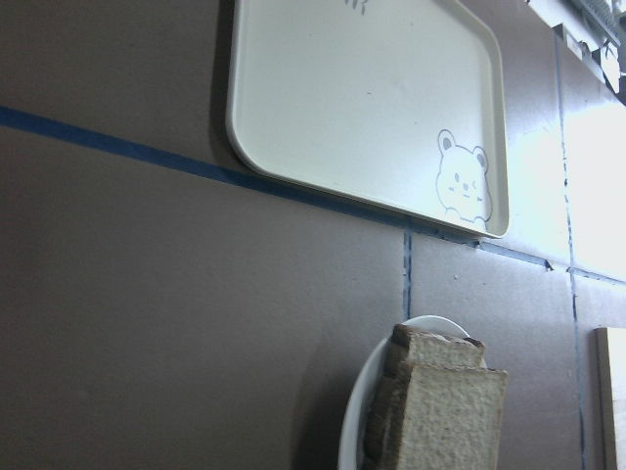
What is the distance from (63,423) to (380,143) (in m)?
0.317

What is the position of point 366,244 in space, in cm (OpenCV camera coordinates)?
(4.4, 0.6, 38.3)

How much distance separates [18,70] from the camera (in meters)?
0.231

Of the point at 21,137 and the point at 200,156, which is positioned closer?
the point at 21,137

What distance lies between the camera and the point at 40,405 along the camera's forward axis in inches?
8.60

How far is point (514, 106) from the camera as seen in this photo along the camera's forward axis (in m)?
0.610

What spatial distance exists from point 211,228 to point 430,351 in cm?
18.4

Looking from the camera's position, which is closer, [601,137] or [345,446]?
[345,446]

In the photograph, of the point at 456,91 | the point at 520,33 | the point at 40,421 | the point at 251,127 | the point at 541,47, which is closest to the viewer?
the point at 40,421

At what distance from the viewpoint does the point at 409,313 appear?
40.8cm

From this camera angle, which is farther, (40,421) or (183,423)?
(183,423)

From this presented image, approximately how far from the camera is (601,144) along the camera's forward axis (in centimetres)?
83.2

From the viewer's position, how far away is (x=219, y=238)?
11.55 inches

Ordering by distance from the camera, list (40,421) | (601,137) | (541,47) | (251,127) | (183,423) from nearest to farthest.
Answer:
(40,421), (183,423), (251,127), (541,47), (601,137)

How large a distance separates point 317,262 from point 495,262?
272 mm

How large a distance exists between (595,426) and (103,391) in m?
0.686

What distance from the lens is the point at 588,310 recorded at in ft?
2.257

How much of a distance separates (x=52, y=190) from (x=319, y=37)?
0.805ft

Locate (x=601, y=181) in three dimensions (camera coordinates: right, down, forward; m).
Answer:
(0.508, -0.099, 0.802)

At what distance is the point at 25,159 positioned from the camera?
0.228 meters

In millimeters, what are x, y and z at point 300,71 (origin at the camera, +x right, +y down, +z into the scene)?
(-10, -130, 358)

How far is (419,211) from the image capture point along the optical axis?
41.3 cm

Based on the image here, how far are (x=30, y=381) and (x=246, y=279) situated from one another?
13.1 centimetres
